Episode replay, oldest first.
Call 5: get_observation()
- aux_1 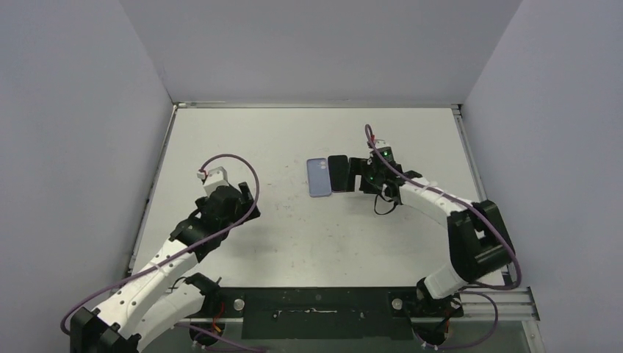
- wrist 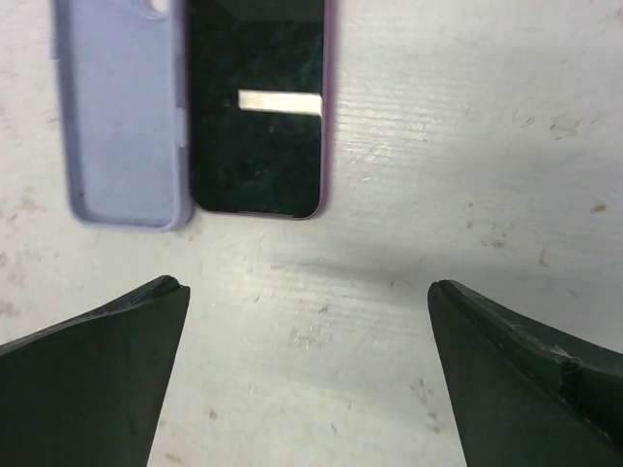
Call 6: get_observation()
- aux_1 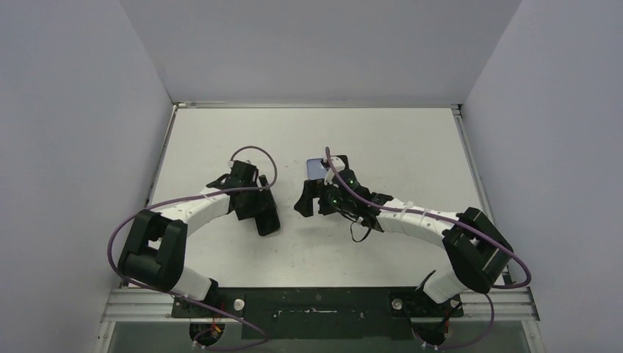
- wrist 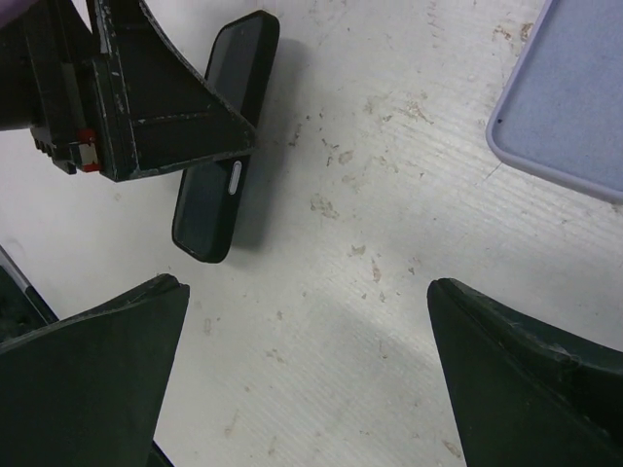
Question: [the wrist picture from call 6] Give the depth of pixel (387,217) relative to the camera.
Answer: 23.6 cm.

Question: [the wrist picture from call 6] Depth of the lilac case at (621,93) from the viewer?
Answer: 18.0 cm.

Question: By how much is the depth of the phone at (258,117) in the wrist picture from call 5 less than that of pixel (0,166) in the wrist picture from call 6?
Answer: 26.3 cm.

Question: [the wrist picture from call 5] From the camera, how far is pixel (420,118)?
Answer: 18.5 cm.

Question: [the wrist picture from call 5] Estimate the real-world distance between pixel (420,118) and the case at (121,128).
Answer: 15.5 cm.

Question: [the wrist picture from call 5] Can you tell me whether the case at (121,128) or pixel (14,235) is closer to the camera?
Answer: The case at (121,128).

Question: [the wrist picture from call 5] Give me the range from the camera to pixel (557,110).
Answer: 16.9 cm.

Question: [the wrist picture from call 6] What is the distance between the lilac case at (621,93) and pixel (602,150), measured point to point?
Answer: 2.6 cm.

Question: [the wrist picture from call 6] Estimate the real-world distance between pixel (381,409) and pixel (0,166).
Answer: 47.6 cm.

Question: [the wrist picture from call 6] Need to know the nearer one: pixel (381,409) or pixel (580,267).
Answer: Pixel (580,267).

